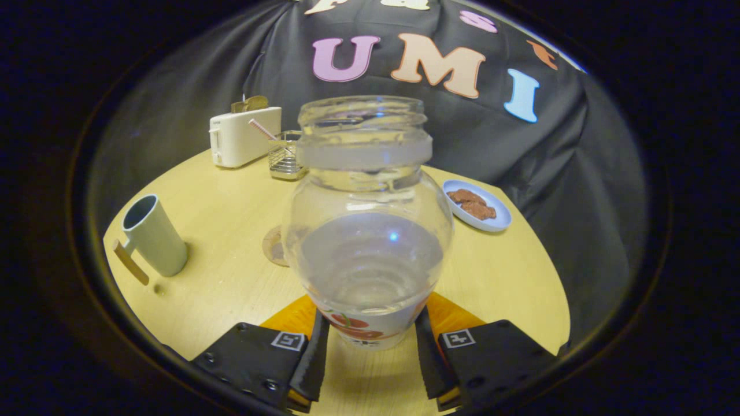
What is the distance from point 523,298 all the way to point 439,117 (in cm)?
70.7

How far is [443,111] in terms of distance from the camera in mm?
586

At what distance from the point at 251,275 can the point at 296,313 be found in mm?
164

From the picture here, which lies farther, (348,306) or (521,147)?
(521,147)

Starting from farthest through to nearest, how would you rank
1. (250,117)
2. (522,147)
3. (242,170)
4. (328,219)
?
(522,147) > (242,170) > (250,117) > (328,219)

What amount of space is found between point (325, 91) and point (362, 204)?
33.56 inches

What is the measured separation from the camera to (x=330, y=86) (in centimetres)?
61.0

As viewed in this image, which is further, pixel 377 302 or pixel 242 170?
pixel 242 170

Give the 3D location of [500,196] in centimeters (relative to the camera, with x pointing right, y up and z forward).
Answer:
(42.3, 7.4, 53.8)

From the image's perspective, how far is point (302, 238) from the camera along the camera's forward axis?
64mm

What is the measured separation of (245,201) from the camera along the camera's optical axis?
0.322 metres

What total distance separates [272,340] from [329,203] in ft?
0.263

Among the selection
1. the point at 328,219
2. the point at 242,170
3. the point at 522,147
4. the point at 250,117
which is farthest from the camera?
the point at 522,147

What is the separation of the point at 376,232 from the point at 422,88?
760 mm

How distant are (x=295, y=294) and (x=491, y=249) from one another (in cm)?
34.9

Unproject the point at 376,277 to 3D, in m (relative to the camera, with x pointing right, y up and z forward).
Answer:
(0.001, -0.025, 0.064)

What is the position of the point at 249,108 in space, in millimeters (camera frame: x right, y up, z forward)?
(-338, 331, 345)

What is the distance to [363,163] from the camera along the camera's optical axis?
0.175 feet

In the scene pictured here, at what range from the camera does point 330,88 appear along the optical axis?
0.615 meters

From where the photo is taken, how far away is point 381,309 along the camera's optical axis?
0.069m

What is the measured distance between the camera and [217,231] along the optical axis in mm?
250

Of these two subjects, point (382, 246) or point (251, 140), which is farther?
point (251, 140)

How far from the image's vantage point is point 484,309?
214mm
